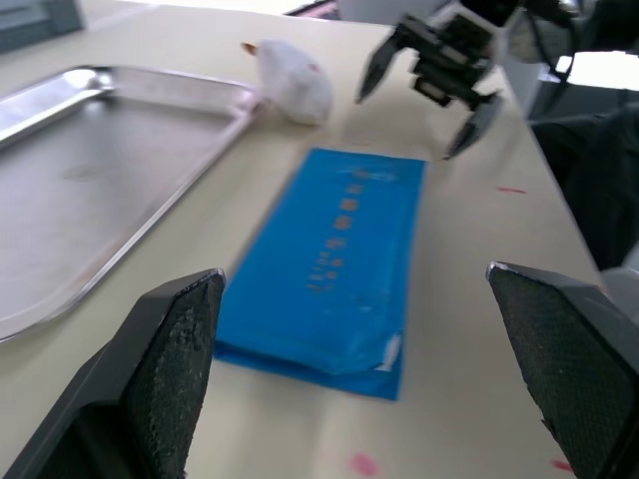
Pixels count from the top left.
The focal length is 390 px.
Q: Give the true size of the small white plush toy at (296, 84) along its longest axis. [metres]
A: 0.080 metres, roughly.
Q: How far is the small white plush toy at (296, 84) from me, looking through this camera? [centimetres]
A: The depth is 31.2 centimetres.
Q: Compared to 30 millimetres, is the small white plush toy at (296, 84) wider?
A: yes
